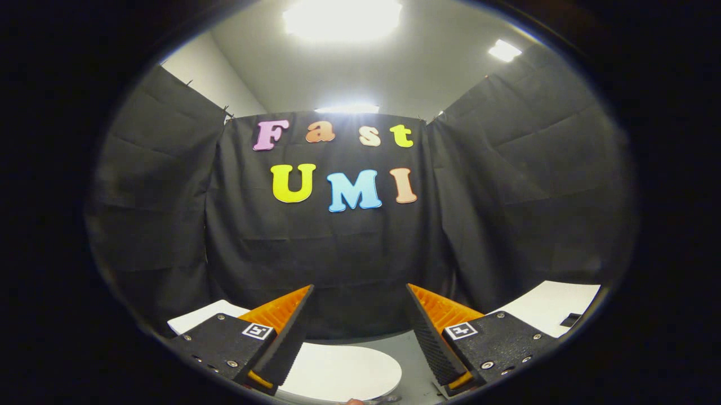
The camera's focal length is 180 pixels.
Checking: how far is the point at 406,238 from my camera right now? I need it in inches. ~50.4 in
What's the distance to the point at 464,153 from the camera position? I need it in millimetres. ~1145 mm
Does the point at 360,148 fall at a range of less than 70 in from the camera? Yes
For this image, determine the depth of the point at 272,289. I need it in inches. ~40.5 in
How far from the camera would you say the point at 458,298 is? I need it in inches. ~42.0 in
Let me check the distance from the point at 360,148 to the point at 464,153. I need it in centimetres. ~80.1 cm
